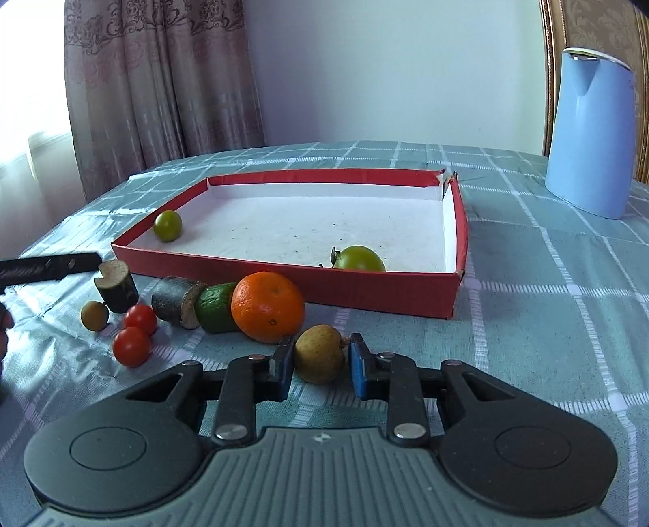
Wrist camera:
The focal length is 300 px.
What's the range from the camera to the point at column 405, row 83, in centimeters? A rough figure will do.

93cm.

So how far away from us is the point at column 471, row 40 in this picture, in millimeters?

That's 701mm.

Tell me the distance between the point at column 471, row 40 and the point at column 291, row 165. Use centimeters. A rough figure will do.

The distance is about 83cm.

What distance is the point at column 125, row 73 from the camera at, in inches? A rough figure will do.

Maybe 29in.

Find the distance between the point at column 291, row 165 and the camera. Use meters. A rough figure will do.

Estimated at 0.51m.

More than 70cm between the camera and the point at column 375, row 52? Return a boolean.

true

